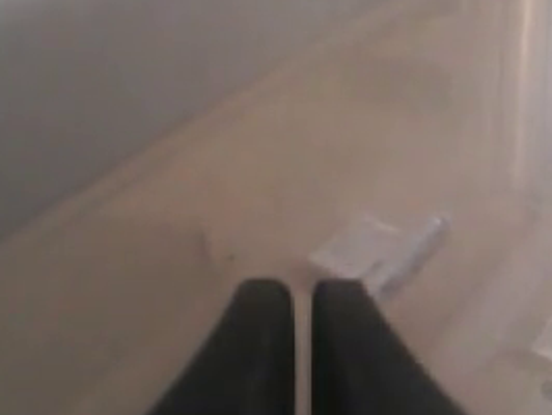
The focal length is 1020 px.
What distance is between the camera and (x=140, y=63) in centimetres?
9.7

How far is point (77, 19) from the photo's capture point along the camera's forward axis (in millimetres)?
90

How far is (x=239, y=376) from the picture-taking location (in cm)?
9.2

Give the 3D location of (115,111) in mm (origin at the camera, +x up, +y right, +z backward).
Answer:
(9, -15, -96)

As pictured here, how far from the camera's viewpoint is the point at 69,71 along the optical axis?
0.090 metres

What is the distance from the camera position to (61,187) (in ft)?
0.305

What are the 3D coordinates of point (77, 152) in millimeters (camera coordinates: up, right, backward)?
(5, -18, -94)

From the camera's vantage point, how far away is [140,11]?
0.312ft

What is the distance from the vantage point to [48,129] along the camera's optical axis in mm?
90

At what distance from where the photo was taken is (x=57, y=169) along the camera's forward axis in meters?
0.092

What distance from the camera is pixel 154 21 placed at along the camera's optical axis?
0.097 meters
